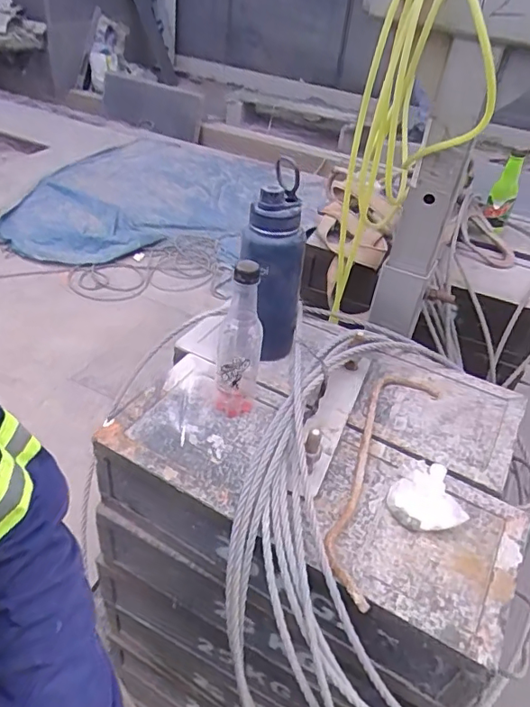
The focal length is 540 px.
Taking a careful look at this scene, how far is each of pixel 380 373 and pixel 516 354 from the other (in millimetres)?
421

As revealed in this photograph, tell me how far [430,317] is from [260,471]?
61.0 cm

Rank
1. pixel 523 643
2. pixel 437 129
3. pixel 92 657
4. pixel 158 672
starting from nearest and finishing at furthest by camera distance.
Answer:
pixel 92 657
pixel 523 643
pixel 437 129
pixel 158 672

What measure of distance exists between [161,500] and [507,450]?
1.498 ft

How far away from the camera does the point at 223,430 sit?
0.701 m

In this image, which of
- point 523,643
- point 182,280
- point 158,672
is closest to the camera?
point 523,643

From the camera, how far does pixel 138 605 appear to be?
83.7 centimetres

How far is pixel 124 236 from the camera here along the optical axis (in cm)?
278.4

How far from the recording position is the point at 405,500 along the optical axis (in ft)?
2.045

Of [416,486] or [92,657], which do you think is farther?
[416,486]

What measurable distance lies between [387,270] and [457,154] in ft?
0.679

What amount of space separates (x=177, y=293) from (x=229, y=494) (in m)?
2.007

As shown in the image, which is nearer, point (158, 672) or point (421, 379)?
point (421, 379)

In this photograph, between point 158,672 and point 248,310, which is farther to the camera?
point 158,672

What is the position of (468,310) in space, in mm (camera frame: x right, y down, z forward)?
(409, -86, 1078)

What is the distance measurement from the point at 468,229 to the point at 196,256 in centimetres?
171.5

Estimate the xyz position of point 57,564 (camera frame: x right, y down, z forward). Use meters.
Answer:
(-0.157, 0.160, 0.406)

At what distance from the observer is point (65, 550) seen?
416mm

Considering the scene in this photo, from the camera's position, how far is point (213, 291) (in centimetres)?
254.8

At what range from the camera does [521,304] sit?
3.357 ft

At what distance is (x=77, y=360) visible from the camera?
6.970 feet

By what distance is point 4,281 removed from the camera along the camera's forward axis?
2.516m

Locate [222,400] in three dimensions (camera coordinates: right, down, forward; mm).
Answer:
(-59, 65, 736)
